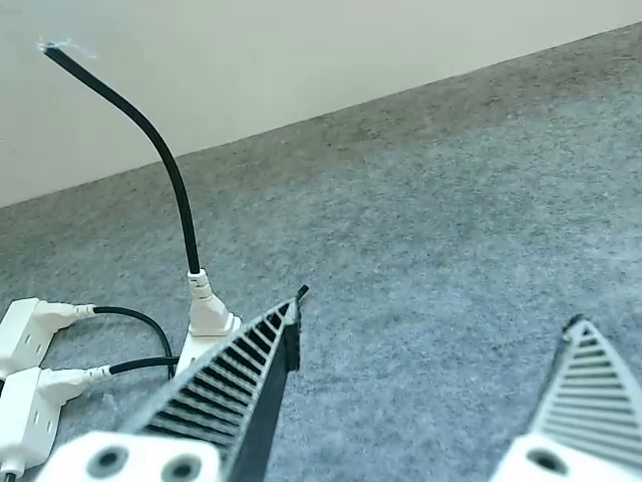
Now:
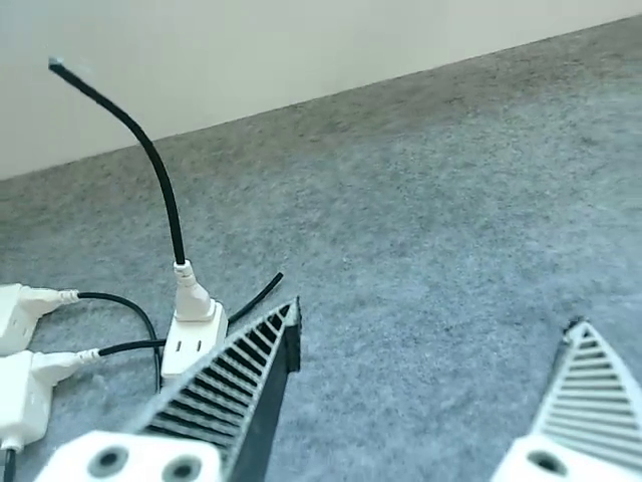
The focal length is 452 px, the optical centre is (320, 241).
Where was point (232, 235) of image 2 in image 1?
[255, 247]
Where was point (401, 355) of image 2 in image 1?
[443, 378]
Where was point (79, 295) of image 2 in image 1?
[95, 310]
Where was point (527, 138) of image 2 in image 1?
[577, 137]
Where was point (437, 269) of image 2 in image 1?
[480, 281]
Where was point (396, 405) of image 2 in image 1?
[438, 436]
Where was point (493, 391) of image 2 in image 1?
hidden
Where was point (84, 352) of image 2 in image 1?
[95, 369]
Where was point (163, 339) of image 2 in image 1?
[177, 356]
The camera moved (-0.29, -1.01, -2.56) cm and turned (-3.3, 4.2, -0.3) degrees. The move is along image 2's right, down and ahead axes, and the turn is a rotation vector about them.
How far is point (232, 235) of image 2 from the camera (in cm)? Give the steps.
Match in image 1: (255, 247)
Lens distortion: small
Without the rotation = (255, 247) rotated by (3.3, -4.2, 0.3) degrees = (221, 220)
Disparity in y = 220 - 235 = -15 px
Pixels from centre = 220 - 241 = -21 px
Depth = (focal length · move down - pixels from centre · move ahead) / disparity = (452 · (-1.01) - (-21) · (-2.56)) / (-15) = (-456.52 - 53.76) / (-15) = -510.28 / (-15) = 34.0 cm
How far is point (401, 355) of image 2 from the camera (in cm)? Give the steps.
Match in image 1: (443, 378)
Lens distortion: small
Without the rotation = (443, 378) rotated by (3.3, -4.2, 0.3) degrees = (406, 349)
Disparity in y = 349 - 355 = -6 px, too small to triangulate
Depth ≈ 25.0 cm
